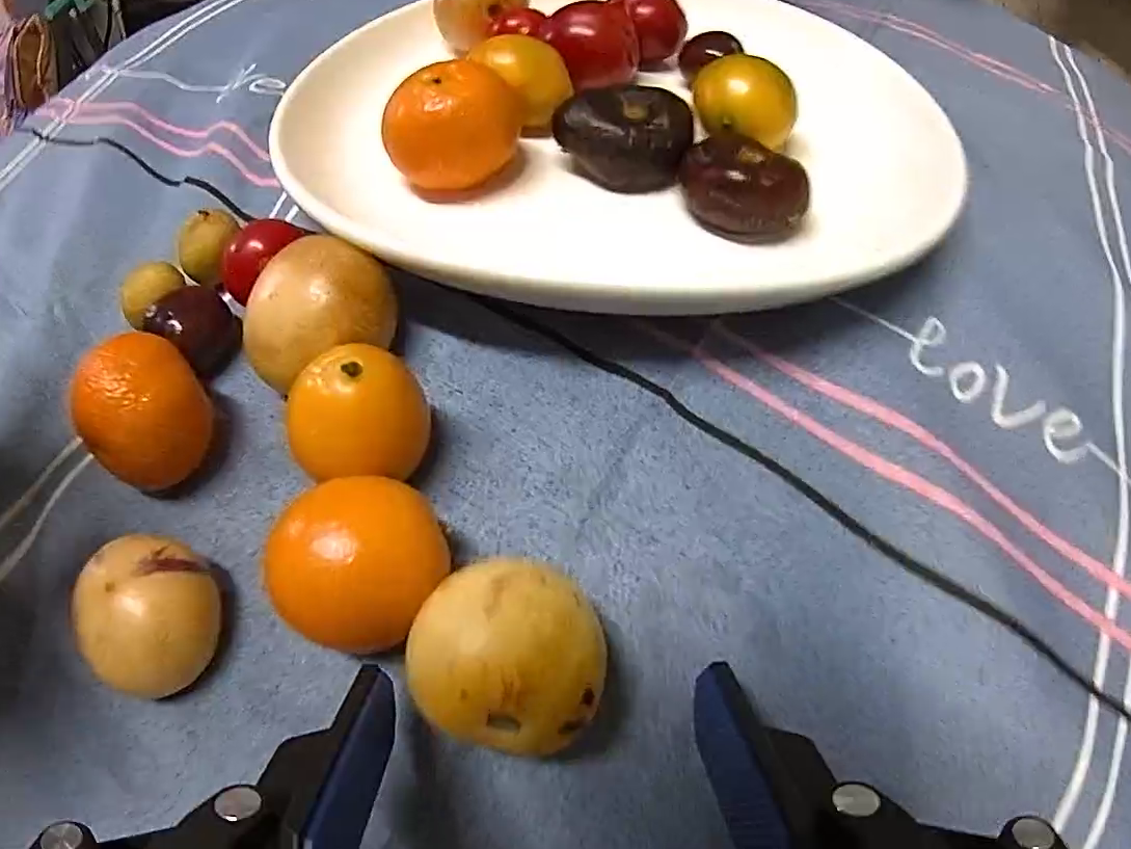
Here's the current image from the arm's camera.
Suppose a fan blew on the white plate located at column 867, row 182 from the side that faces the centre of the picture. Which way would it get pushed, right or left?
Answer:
Right.
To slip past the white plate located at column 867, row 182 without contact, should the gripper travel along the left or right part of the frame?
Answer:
Left.
